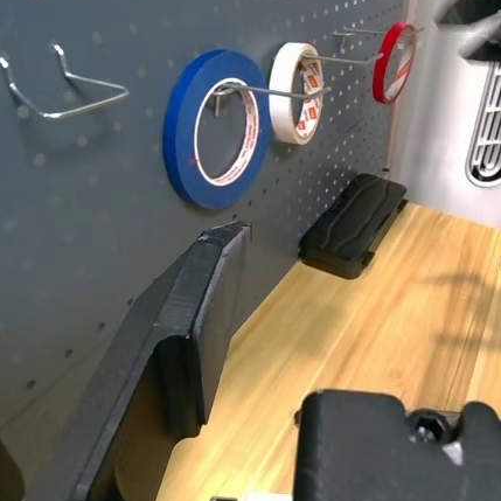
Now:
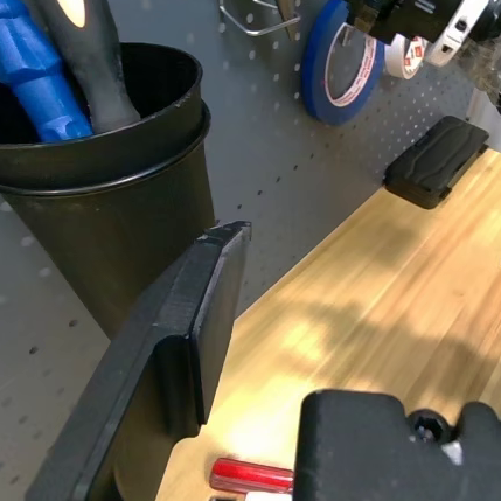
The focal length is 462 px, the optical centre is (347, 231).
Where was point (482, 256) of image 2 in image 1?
[417, 325]
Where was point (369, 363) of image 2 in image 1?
hidden
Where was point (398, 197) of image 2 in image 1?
[317, 271]
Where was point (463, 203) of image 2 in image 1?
[388, 267]
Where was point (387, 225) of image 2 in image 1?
[307, 305]
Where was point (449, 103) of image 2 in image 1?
[360, 161]
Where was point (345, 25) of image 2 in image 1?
[213, 92]
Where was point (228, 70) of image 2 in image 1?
[49, 163]
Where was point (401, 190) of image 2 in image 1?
[319, 262]
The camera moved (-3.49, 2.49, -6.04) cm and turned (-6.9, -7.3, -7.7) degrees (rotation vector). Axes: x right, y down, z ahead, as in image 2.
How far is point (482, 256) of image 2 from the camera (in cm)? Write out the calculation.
In image 1: (417, 325)
Lens distortion: small
Without the rotation = (417, 325) rotated by (6.9, 7.3, 7.7) degrees = (467, 282)
Disparity in y = 282 - 256 = 26 px
Pixels from centre = 282 - 231 = 51 px
Depth = (focal length * move down - pixels from centre * move ahead) / disparity = (462 * 2.49 - 51 * (-6.04)) / 26 = (1150.38 - (-308.04)) / 26 = 1458.42 / 26 = 56.1 cm
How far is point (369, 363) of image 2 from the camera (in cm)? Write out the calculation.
In image 1: hidden, so can't triangulate
Depth by eye: about 44.3 cm
